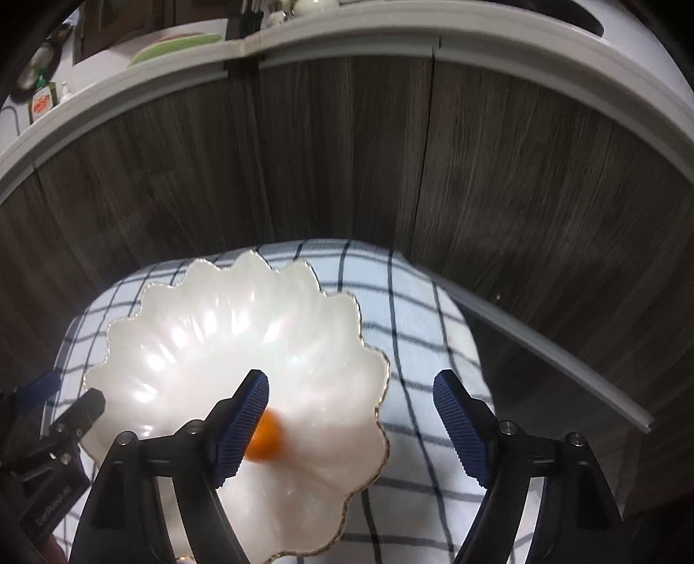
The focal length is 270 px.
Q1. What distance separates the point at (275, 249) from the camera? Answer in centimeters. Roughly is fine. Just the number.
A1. 36

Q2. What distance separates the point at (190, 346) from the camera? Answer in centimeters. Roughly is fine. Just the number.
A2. 25

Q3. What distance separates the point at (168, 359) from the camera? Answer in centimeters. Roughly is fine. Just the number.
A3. 24

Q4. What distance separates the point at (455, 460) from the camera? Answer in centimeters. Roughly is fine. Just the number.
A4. 18

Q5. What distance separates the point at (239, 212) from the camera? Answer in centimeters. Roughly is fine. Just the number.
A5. 55

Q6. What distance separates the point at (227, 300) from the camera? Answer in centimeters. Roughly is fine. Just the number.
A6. 26

